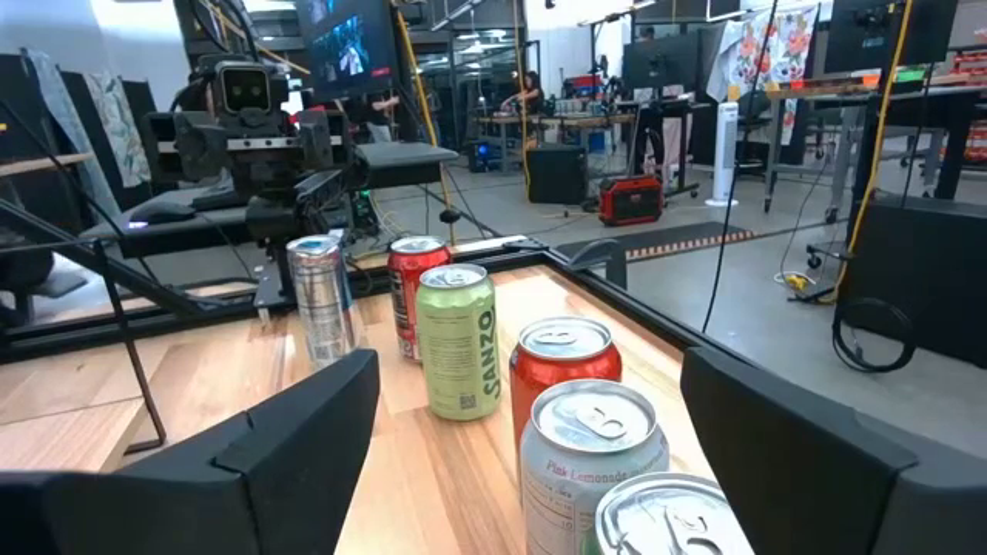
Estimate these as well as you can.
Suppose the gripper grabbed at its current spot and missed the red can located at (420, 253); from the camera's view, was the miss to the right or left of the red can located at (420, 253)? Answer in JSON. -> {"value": "right"}
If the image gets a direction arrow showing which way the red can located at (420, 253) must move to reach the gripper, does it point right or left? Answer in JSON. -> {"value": "right"}
